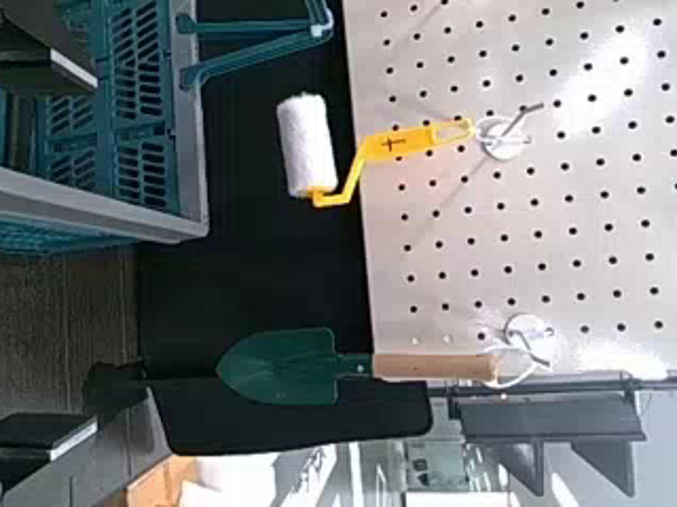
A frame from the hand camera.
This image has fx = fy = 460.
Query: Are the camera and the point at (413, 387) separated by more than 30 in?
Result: no
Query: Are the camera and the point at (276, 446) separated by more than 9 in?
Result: yes
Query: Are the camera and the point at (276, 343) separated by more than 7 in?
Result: yes
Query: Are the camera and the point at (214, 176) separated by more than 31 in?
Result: no
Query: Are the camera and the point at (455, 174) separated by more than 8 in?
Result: yes
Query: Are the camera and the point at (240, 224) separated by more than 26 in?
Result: no
